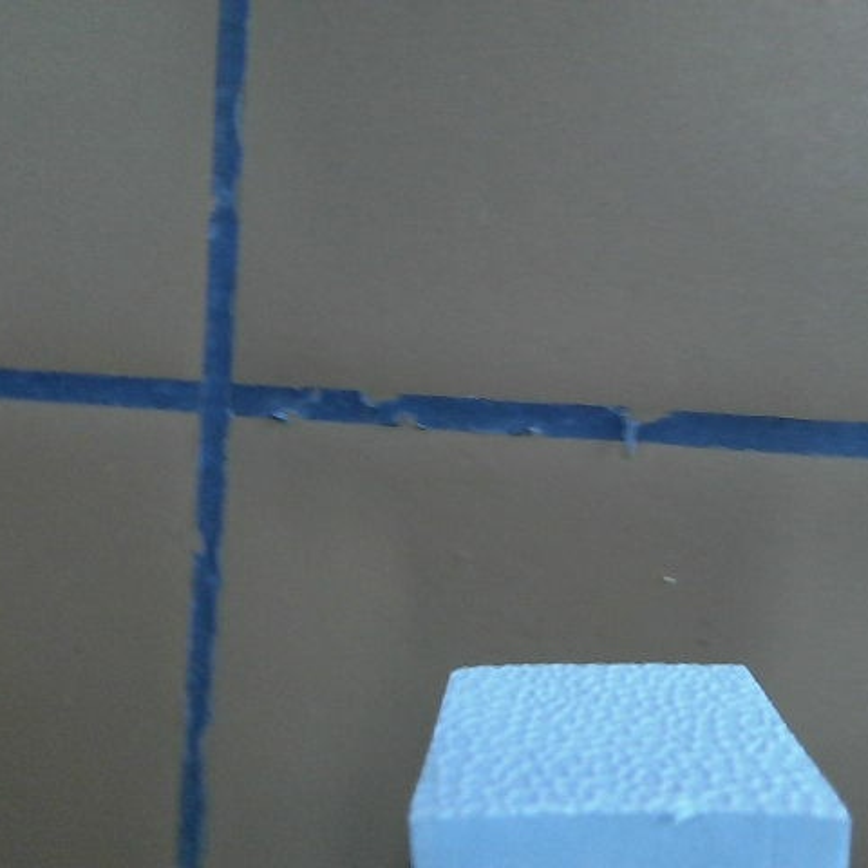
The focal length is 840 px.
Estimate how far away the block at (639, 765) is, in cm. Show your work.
Real span ≈ 4.7 cm
Edges: (424, 765), (814, 765)
Apparent span = 814 − 424 = 390 px
Distance from the camera = focal length × real span ÷ apparent span = 840 × 4.7 ÷ 390 = 10.1 cm
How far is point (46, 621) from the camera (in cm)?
26.6
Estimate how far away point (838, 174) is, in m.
0.230
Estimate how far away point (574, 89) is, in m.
0.242
